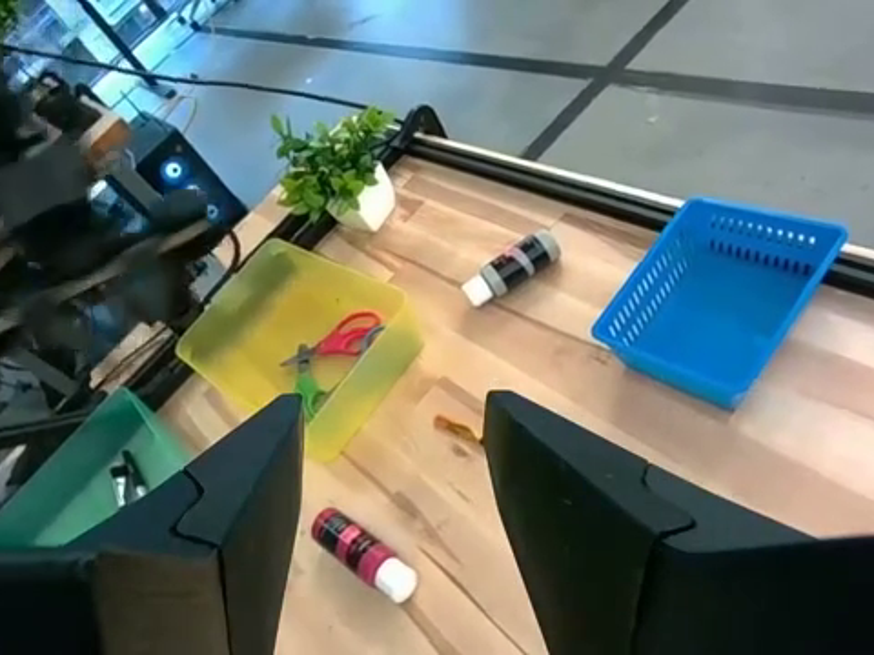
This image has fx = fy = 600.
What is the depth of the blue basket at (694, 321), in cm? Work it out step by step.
Actual span ≈ 15.5 cm
Opposite edges: (657, 378), (768, 212)
Apparent span = sqrt((768 - 657)^2 + (378 - 212)^2) = 200 px
Depth = focal length * actual span / apparent span = 600 * 15.5 / 200 = 46.5 cm
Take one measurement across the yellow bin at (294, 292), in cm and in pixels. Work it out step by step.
Actual span ≈ 20.3 cm
Opposite edges: (249, 410), (358, 271)
Apparent span = sqrt((358 - 249)^2 + (410 - 271)^2) = 177 px
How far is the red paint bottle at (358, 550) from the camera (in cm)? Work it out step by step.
Actual span ≈ 10.4 cm
Opposite edges: (317, 516), (412, 594)
Apparent span = sqrt((412 - 317)^2 + (594 - 516)^2) = 123 px
Depth = focal length * actual span / apparent span = 600 * 10.4 / 123 = 50.7 cm
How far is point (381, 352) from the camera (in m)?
0.569
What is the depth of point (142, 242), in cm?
37.4
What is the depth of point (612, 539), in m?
0.070
